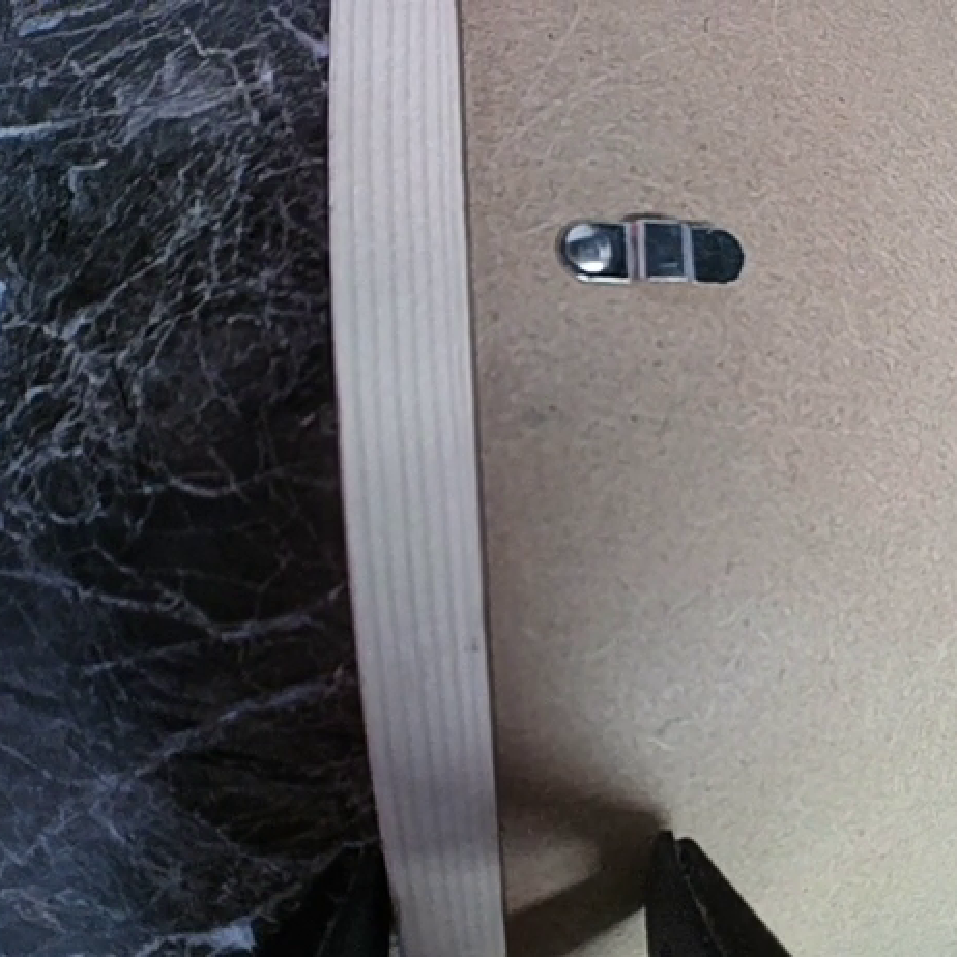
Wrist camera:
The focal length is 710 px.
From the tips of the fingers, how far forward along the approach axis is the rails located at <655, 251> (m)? Along the gripper's pointing direction, the rails located at <655, 251> lies ahead of the fingertips by 0.03 m.
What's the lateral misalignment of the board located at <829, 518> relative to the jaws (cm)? In the left-right direction, the board located at <829, 518> is displaced from the claw by 5 cm to the right.
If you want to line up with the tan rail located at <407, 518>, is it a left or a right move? Relative to the gripper, the tan rail located at <407, 518> is on the left.
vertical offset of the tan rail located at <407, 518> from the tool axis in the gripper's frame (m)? For the arm to point straight at the tan rail located at <407, 518>, its up/down shift in the gripper's own frame is 0.05 m up.
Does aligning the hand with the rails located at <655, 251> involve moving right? yes
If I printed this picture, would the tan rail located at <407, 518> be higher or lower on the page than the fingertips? In the picture, the tan rail located at <407, 518> appears higher than the fingertips.
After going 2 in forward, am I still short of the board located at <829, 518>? no
